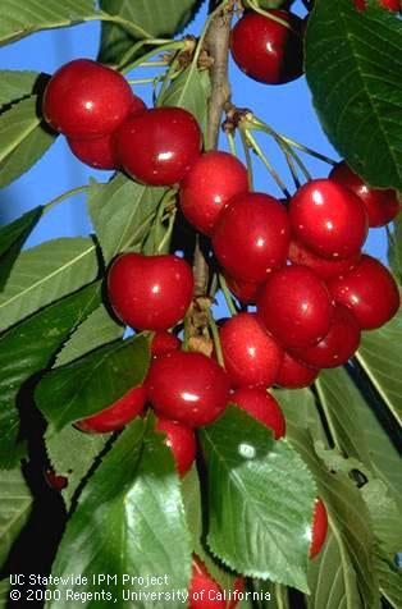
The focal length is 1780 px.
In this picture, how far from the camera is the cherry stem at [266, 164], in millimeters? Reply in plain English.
In camera coordinates, the cherry stem at [266, 164] has a depth of 536 mm.
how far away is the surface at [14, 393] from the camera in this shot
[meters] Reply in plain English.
The surface at [14, 393] appears at a camera distance of 0.532 m.
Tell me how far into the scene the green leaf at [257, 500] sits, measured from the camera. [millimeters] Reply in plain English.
The z-distance from the camera to the green leaf at [257, 500] is 487 mm.
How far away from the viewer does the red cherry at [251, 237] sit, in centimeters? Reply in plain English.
Looking through the camera, the red cherry at [251, 237] is about 49.4 cm away.
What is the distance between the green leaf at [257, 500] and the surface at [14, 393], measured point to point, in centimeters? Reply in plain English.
Straight-line distance, the green leaf at [257, 500] to the surface at [14, 393]: 8.9 cm.
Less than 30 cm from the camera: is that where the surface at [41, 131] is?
no
